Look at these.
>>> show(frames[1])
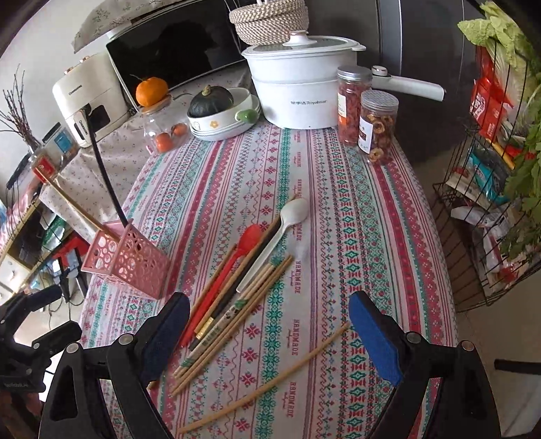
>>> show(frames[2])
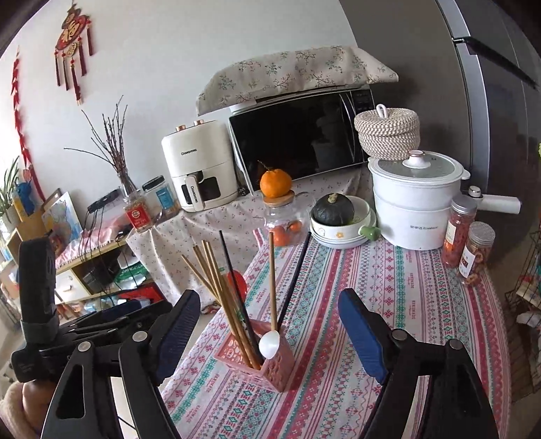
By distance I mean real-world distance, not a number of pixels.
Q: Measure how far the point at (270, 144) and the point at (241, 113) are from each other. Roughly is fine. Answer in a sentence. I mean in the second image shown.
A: A straight line from the point at (270, 144) to the point at (241, 113) would be 0.12m long.
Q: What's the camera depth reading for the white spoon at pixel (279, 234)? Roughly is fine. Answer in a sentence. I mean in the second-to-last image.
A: The range from the camera to the white spoon at pixel (279, 234) is 0.28m.
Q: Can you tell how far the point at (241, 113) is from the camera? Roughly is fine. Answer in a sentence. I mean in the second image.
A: Relative to the camera, the point at (241, 113) sits at a depth of 0.54m.
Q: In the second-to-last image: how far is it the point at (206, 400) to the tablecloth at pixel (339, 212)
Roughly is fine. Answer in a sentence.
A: Going straight from the point at (206, 400) to the tablecloth at pixel (339, 212) covers 0.29m.
